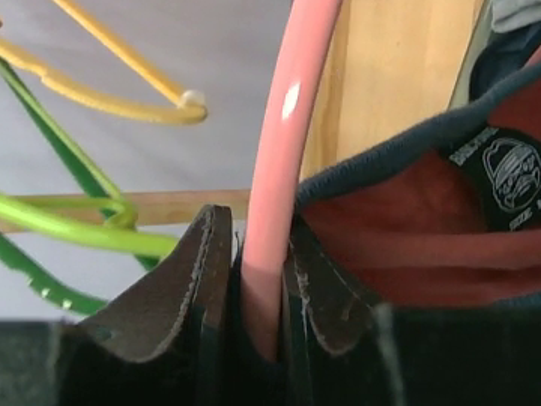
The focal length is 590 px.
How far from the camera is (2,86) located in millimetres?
598

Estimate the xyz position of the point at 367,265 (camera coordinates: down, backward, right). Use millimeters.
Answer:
(17, -164, 26)

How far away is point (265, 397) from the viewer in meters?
0.10

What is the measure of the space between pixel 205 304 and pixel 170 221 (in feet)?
1.25

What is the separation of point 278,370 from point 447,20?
53.8cm

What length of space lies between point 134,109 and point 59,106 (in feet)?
1.41

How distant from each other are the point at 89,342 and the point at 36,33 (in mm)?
642

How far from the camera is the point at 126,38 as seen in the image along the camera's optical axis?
2.172ft

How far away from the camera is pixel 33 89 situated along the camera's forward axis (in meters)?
0.62

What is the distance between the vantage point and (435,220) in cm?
17.7

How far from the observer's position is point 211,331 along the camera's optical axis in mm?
77

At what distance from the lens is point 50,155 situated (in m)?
0.65

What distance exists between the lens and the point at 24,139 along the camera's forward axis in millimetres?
628

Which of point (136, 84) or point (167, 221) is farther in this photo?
point (136, 84)

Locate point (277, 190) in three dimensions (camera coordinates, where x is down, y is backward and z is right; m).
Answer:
(-0.002, -0.105, 0.001)

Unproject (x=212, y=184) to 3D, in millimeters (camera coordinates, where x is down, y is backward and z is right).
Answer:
(-26, -785, -77)

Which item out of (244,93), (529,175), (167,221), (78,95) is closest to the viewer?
(529,175)

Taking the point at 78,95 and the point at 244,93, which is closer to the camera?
the point at 78,95

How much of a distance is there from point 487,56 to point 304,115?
1.272 feet

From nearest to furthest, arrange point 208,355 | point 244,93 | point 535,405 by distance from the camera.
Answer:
point 535,405, point 208,355, point 244,93

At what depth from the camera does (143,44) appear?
67.5cm

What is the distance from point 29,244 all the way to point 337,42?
1.381 ft
